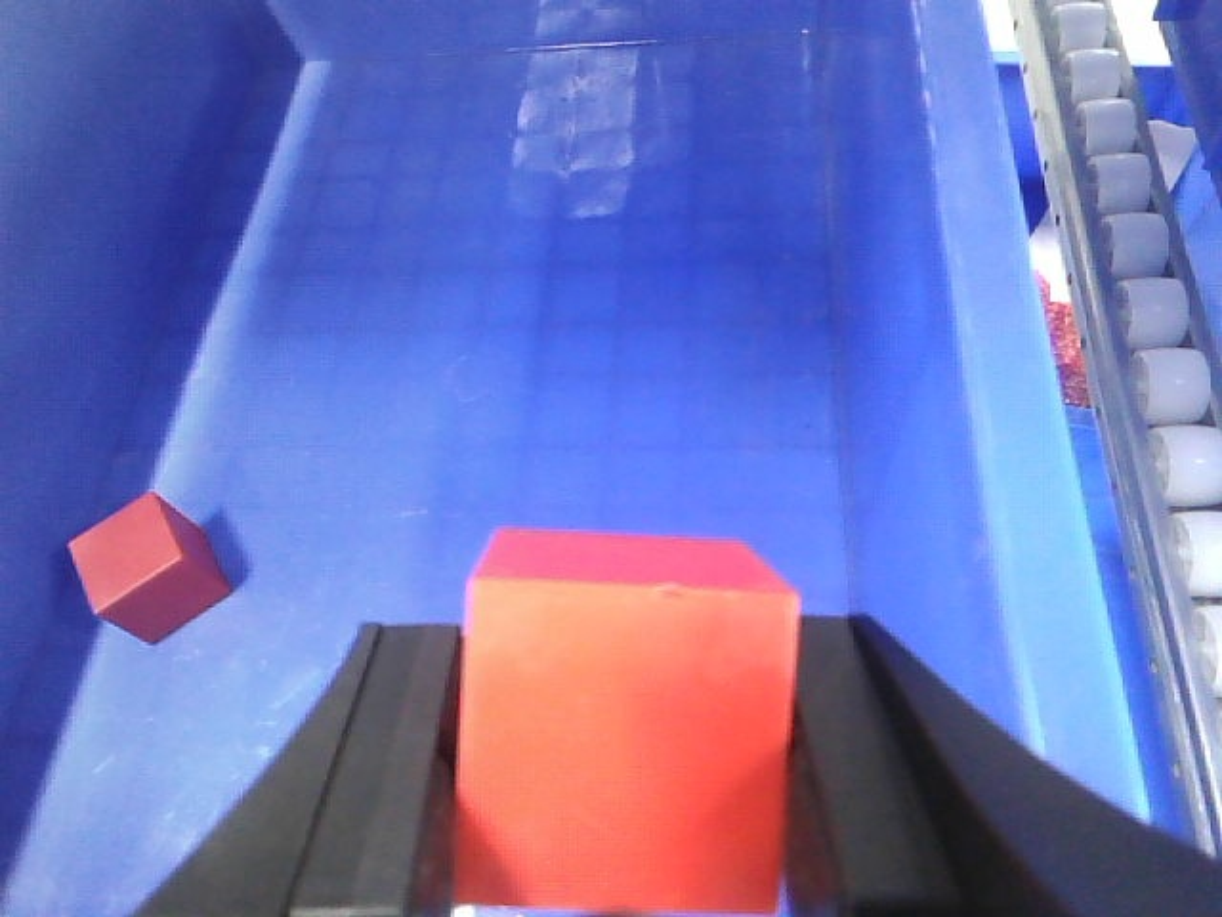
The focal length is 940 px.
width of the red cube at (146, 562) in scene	4.8 centimetres.
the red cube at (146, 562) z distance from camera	35.0 centimetres.
